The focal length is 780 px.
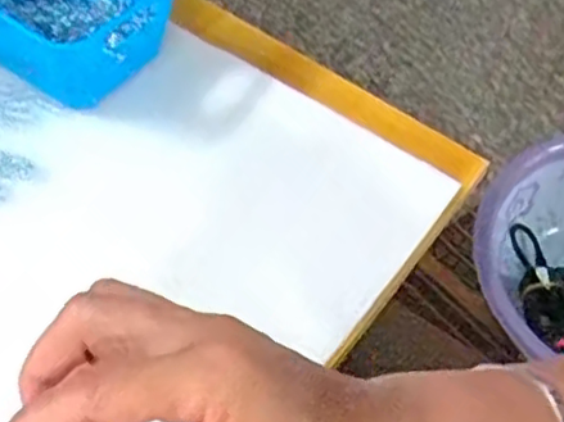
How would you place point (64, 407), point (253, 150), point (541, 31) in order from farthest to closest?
point (541, 31) → point (253, 150) → point (64, 407)

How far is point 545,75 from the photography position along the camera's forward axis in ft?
3.854

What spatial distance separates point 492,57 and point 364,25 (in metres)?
0.204

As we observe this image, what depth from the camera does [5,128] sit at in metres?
0.460

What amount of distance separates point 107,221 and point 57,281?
0.044 meters

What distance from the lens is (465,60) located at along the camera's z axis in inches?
46.56

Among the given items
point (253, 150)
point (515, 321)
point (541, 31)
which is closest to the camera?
point (253, 150)

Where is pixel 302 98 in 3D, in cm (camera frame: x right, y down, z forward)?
(1.3, -6.9, 47.9)

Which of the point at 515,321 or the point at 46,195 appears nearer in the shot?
the point at 46,195

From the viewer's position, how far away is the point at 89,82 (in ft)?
1.573

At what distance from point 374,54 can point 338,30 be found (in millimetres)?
76

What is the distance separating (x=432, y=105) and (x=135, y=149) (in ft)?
2.516

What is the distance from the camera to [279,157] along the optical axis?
0.463 m

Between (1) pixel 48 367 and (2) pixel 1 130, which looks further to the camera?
(2) pixel 1 130

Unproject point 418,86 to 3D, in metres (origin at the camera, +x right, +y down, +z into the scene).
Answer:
(0.205, -0.187, 1.174)

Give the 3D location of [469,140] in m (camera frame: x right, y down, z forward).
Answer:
(0.272, -0.103, 1.132)

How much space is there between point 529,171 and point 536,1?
0.599 meters

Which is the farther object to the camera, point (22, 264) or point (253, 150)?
point (253, 150)

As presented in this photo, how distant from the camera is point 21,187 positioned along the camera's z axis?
44.0 centimetres

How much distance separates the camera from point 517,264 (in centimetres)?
73.5

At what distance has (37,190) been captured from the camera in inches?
17.42

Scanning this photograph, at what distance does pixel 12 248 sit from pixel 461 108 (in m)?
0.834

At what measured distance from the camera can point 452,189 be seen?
1.472 ft
